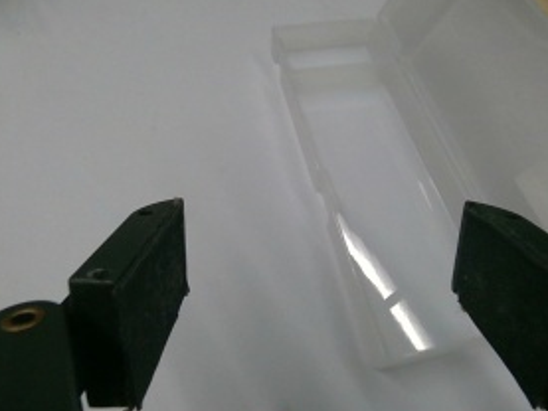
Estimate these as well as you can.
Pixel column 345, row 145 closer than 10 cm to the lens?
no
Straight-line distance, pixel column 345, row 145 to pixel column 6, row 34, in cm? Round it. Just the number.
24
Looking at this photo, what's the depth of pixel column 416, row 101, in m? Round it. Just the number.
0.27
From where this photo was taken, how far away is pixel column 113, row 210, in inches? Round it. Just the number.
9
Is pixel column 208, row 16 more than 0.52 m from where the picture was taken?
no
